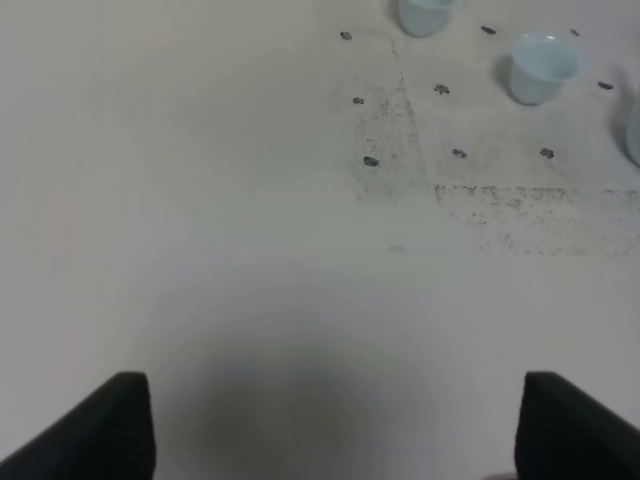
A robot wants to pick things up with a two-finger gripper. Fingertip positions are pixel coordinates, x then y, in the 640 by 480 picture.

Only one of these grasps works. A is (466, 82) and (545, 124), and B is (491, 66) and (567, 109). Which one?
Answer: B

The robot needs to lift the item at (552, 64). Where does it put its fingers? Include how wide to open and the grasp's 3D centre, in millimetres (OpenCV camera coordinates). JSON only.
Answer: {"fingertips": [[489, 62], [577, 102]], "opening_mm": 79, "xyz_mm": [173, -135, 510]}

